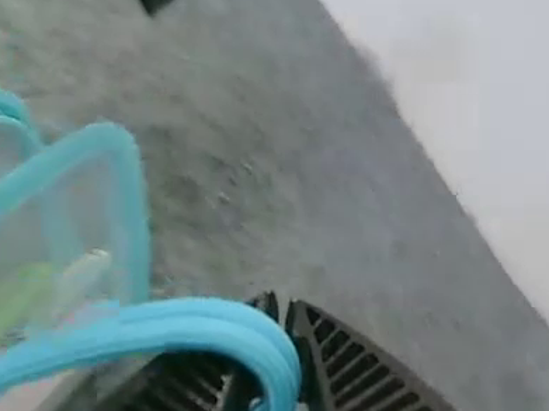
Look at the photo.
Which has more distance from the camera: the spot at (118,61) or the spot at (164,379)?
spot at (118,61)
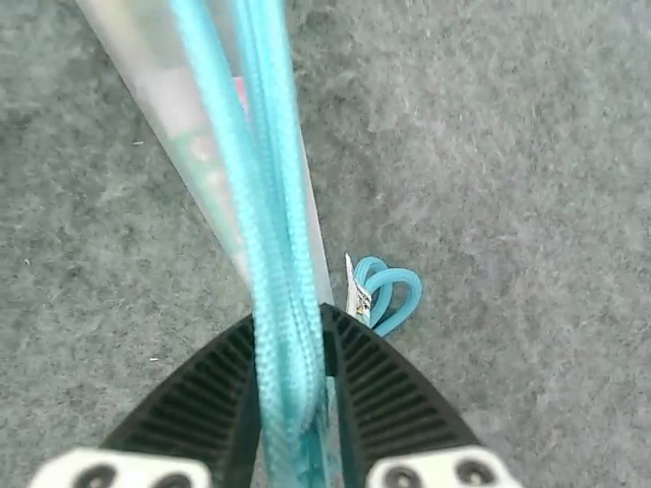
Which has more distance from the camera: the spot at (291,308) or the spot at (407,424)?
spot at (291,308)
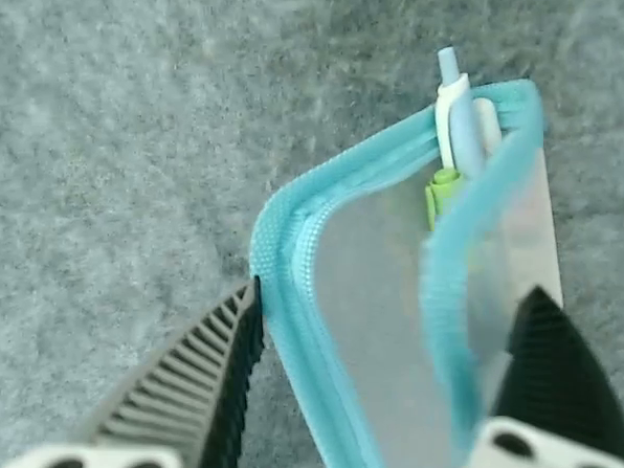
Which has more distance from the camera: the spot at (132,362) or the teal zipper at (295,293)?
spot at (132,362)
